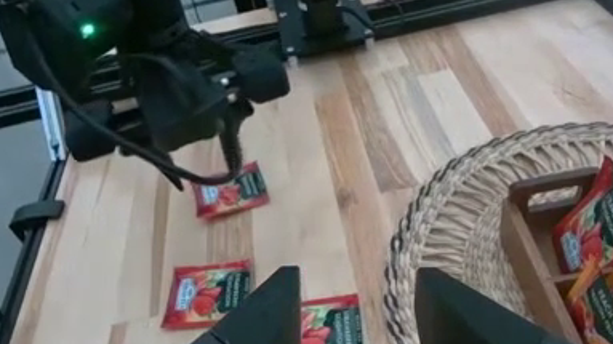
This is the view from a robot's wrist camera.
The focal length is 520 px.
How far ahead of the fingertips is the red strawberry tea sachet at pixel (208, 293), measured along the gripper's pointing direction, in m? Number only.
0.307
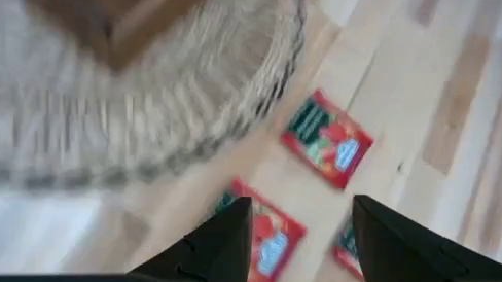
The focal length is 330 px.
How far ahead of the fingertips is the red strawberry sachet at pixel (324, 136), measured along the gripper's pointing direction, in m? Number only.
0.194
